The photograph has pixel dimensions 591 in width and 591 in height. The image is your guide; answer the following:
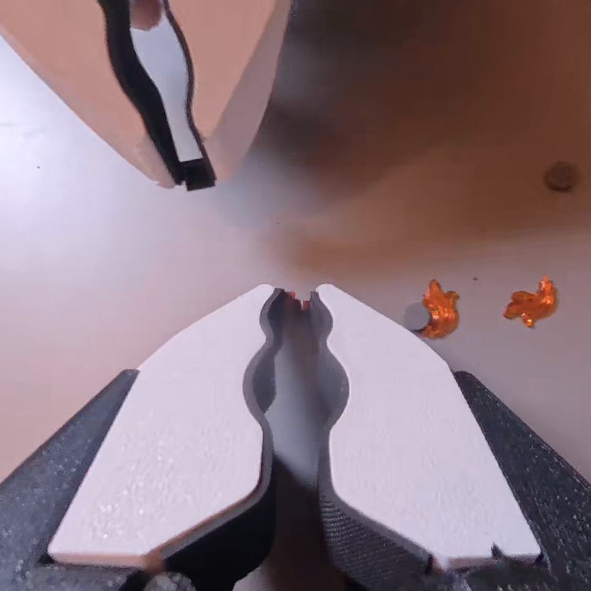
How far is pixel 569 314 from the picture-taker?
14.0 cm

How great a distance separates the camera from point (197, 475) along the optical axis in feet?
0.238

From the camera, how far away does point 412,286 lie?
0.479 feet

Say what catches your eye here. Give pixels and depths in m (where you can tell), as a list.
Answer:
- tiny reddish-brown brick (301, 302)
- black brick (197, 176): 0.132 m
- grey round stud (414, 316)

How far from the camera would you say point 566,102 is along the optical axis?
0.154 meters

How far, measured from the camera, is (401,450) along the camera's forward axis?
0.077m

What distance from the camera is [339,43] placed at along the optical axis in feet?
0.540

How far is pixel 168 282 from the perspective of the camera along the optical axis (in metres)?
0.152

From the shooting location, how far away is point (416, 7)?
165mm

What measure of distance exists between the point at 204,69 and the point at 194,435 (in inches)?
2.91

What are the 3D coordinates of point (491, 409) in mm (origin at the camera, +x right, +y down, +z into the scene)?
(35, 20, 86)

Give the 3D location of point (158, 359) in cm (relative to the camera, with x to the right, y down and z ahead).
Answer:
(-2.7, 1.3, 9.8)
